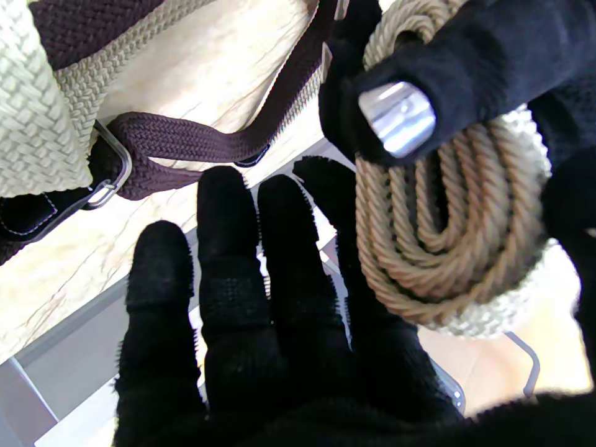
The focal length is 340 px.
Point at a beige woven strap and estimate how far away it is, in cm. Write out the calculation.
Position in the image: (444, 274)
Edge pixels: (356, 221), (541, 221)
Apparent span = 541 - 356 = 185 px
True span ~ 4.7 cm
Distance from the camera = focal length * true span / apparent span = 340 * 4.7 / 185 = 8.6 cm
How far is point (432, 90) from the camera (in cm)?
6.7
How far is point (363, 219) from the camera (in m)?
0.102
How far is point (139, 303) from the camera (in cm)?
9.5
